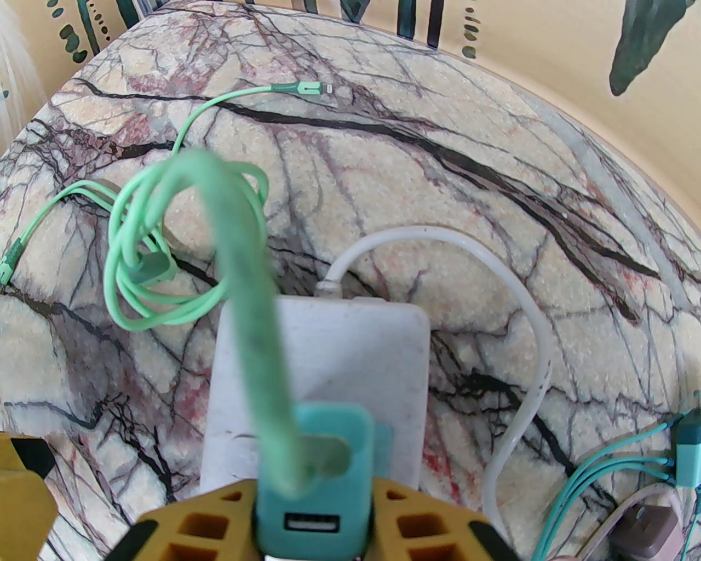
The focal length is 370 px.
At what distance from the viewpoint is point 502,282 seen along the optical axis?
0.161 m

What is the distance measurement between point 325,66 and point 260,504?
25.3cm

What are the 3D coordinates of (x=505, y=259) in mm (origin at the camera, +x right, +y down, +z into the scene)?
(94, -12, 164)

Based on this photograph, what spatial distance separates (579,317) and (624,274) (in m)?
0.052

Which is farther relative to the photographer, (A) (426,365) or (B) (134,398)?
(B) (134,398)

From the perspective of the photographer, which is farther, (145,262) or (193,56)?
(193,56)

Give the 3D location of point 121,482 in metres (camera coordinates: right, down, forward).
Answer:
(-0.096, 0.098, 0.141)

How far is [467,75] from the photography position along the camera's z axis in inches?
8.39

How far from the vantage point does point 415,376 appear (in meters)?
0.120

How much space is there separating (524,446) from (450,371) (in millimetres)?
53

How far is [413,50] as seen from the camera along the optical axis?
0.739 ft

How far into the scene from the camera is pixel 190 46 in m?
0.251

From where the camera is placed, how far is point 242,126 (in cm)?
20.7

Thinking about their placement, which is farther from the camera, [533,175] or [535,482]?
[533,175]

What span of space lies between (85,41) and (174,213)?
364mm

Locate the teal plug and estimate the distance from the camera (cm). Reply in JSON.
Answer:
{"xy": [342, 509], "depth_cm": 6.9}

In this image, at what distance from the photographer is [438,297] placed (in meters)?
0.161

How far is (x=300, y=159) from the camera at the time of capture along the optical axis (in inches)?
7.61
